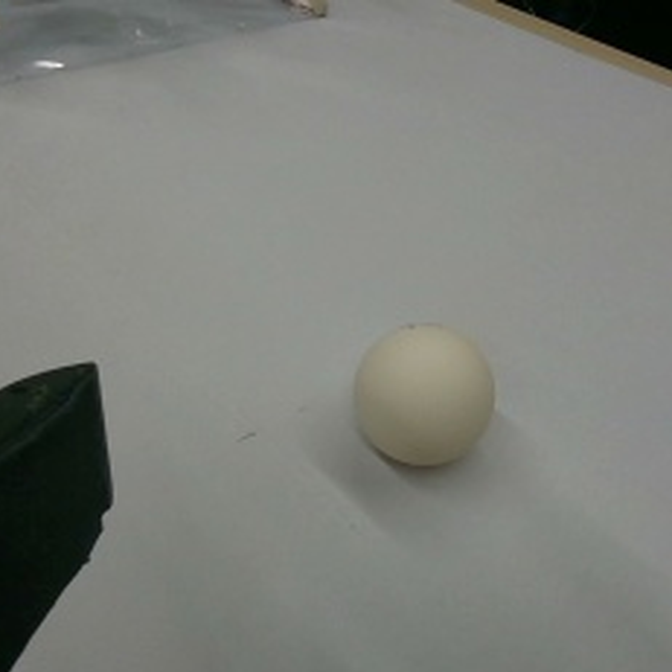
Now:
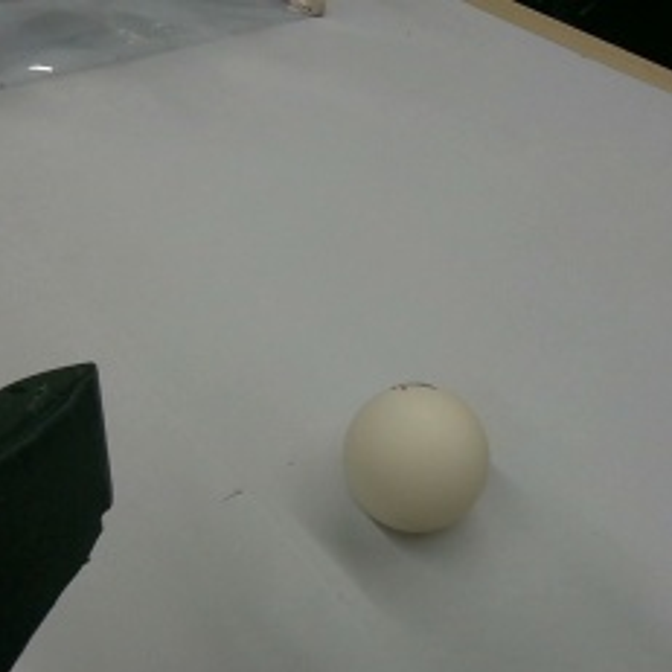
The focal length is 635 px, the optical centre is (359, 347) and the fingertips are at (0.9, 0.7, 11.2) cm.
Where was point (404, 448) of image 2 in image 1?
[412, 386]
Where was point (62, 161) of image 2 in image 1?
[76, 144]
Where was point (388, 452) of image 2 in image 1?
[396, 389]
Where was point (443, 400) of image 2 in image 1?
[452, 340]
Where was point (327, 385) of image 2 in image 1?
[336, 341]
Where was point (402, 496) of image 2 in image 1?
[410, 431]
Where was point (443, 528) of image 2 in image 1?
[449, 461]
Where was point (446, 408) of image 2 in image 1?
[454, 349]
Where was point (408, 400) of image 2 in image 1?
[418, 339]
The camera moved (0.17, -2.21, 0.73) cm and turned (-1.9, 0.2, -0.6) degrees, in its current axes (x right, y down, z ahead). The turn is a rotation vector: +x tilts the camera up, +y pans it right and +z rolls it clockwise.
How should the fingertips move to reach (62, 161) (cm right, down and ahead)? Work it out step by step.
In image 1: (76, 144)
Lens distortion: small
Without the rotation = (76, 144) rotated by (1.9, -0.2, 0.6) degrees = (72, 117)
Disparity in y = 117 - 161 = -44 px
Pixels from centre = 117 - 347 = -230 px
Depth = (focal length * move down - pixels from centre * move ahead) / disparity = (635 * (-2.21) - (-230) * 0.73) / (-44) = (-1403.35 - (-167.9)) / (-44) = -1235.45 / (-44) = 28.1 cm
Right of the camera = (x - centre x) * depth / focal length = (62 - 359) * 28.1 / 635 = -13.1 cm
Down from the camera = (y - centre y) * depth / focal length = (161 - 347) * 28.1 / 635 = -8.2 cm
From the fingertips = (right, down, depth) - fingertips = (-13.1, -8.2, 28.1) - (0.9, 0.7, 11.2) = (-14.0, -8.9, 16.9) cm
Would closing now pinch that exact spot? no
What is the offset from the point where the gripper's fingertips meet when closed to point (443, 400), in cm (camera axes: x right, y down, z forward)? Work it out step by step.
In image 1: (452, 340)
Lens distortion: small
Without the rotation = (452, 340) rotated by (1.9, -0.2, 0.6) degrees = (450, 320)
Disparity in y = 320 - 400 = -80 px
Pixels from centre = 320 - 347 = -27 px
Depth = (focal length * move down - pixels from centre * move ahead) / disparity = (635 * (-2.21) - (-27) * 0.73) / (-80) = (-1403.35 - (-19.71)) / (-80) = -1383.64 / (-80) = 17.3 cm
Right of the camera = (x - centre x) * depth / focal length = (443 - 359) * 17.3 / 635 = 2.3 cm
Down from the camera = (y - centre y) * depth / focal length = (400 - 347) * 17.3 / 635 = 1.4 cm
From the fingertips = (right, down, depth) - fingertips = (2.3, 1.4, 17.3) - (0.9, 0.7, 11.2) = (1.4, 0.7, 6.1) cm
Would closing now pinch that exact spot? no
